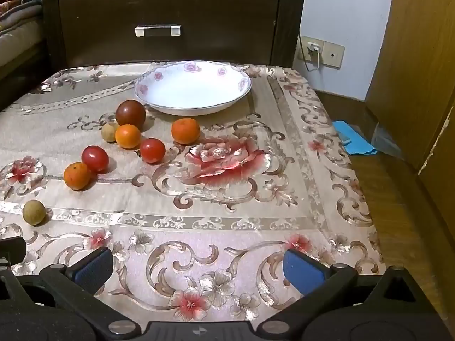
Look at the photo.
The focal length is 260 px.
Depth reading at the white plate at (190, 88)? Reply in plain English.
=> The white plate at (190, 88) lies at roughly 411 mm from the camera.
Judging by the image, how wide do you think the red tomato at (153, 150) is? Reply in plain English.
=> A gripper closing on the red tomato at (153, 150) needs an opening of about 29 mm.
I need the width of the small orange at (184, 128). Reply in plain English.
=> The small orange at (184, 128) is approximately 34 mm in width.
